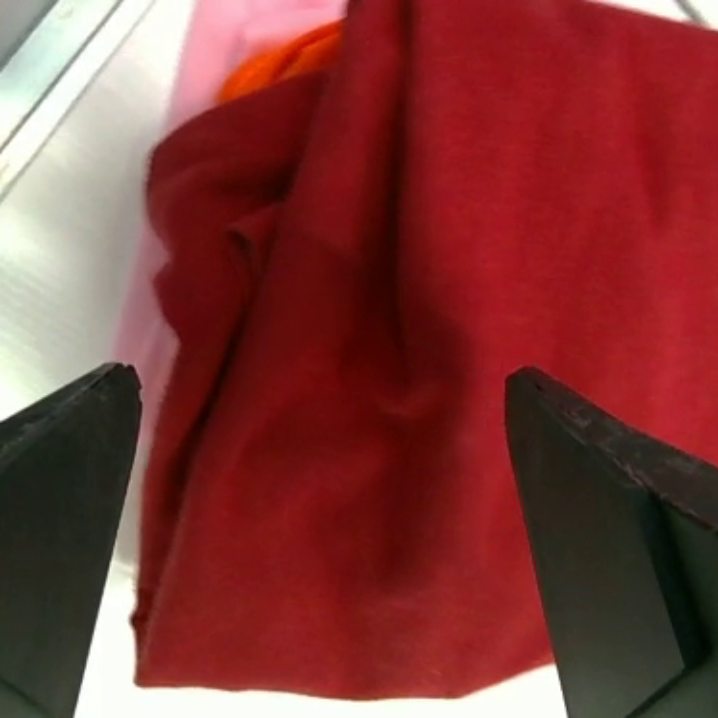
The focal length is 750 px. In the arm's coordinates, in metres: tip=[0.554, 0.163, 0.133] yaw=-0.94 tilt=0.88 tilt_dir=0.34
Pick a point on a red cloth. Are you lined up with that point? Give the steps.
Red cloth: at (690, 221)
Spot straight below the gripper: (264, 344)
Error right in the image ≈ 0.117 m
Error up in the image ≈ 0.032 m
Image right, in the arm's axes = (cos(yaw), sin(yaw)) = (cos(-0.94), sin(-0.94)) = (0.590, -0.808)
Image up, in the arm's axes = (-sin(yaw), cos(yaw)) = (0.808, 0.590)
Move = error right × image right + error up × image up = 0.117 × (0.590, -0.808) + 0.032 × (0.808, 0.590) = (0.095, -0.076) m
Goal = tip + move = (0.554, 0.163) + (0.095, -0.076) = (0.649, 0.087) m
Length of the move = √(0.095² + (-0.076)²) = 0.122 m
Lined up (within 0.02 m)? 0.122 ≥ 0.02, so no
